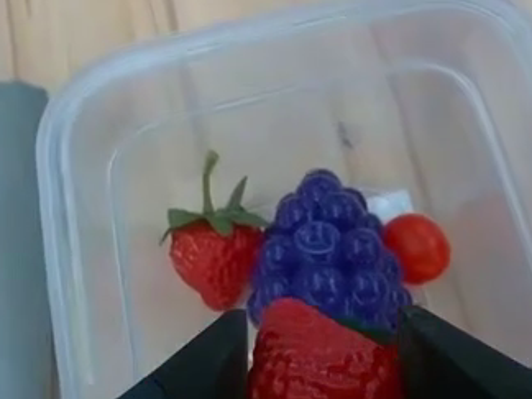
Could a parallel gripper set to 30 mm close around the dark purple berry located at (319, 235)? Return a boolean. true
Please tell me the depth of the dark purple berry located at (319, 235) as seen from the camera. 152 mm
